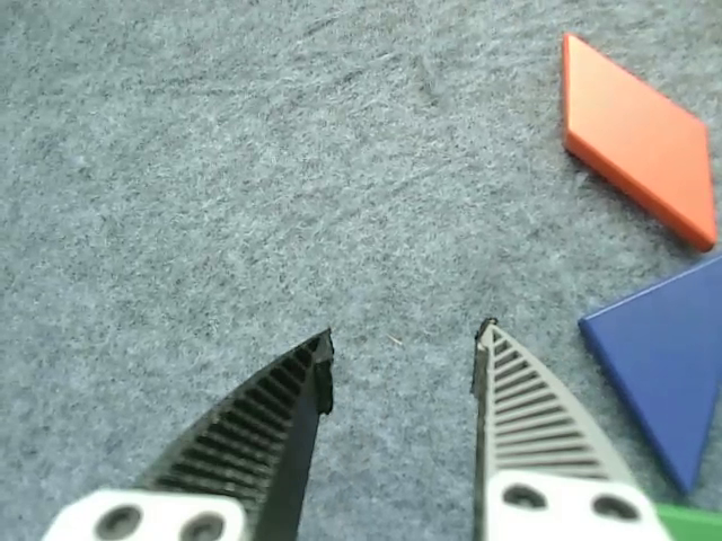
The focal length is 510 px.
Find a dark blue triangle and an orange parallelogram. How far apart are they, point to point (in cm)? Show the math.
Dark blue triangle: pixel (667, 361), depth: about 12.6 cm
Orange parallelogram: pixel (636, 135), depth: about 14.0 cm
Offset in the image plane: about 5.9 cm
Depth offset = 14.0 - 12.6 = 1.4 cm
Total distance = sqrt(offset in the image plane^2 + depth offset^2) = sqrt(5.9^2 + 1.4^2) = 6.1 cm
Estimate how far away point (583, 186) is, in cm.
15.0
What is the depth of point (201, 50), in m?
0.20
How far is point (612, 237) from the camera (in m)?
0.14
